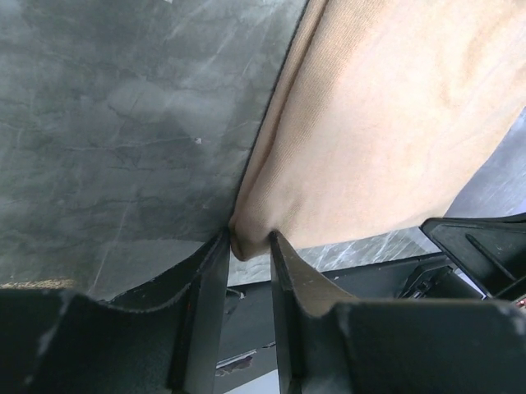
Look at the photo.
gripper pushed 8 centimeters where it points... still short of the wrinkled tan cloth located at 397,96?
Answer:
no
can u tell if the wrinkled tan cloth located at 397,96 is left or right of gripper
Answer:
right
